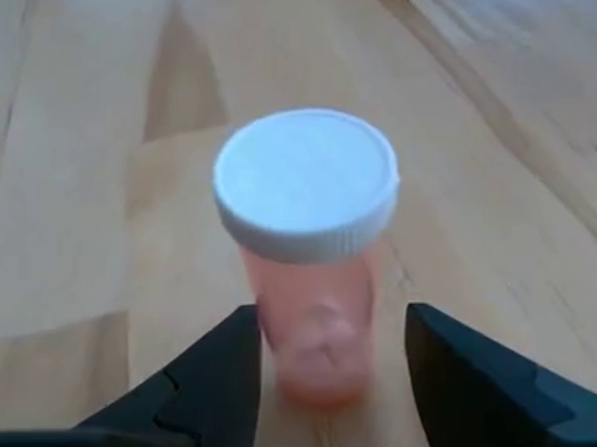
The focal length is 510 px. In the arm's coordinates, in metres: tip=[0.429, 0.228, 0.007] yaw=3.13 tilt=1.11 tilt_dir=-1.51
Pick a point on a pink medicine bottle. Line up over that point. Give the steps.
Pink medicine bottle: pixel (306, 172)
Spot straight below the gripper: (341, 322)
Error right in the image ~ -0.002 m
Error up in the image ~ -0.006 m, ignoring height (the point only appears above the landing spot because of the viewpoint)
Image right, in the arm's axes = (cos(yaw), sin(yaw)) = (cos(3.13), sin(3.13)) = (-1.000, 0.012)
Image up, in the arm's axes = (-sin(yaw), cos(yaw)) = (-0.012, -1.000)
Move = error right * image right + error up * image up = -0.002 * (-1.000, 0.012) + (-0.006) * (-0.012, -1.000) = (0.002, 0.006) m
New position = tip + move = (0.429, 0.228) + (0.002, 0.006) = (0.431, 0.234) m
Length of the move = sqrt(0.002**2 + 0.006**2) = 0.006 m
Lined up before the move (within 0.02 m)? 0.006 < 0.02, so yes
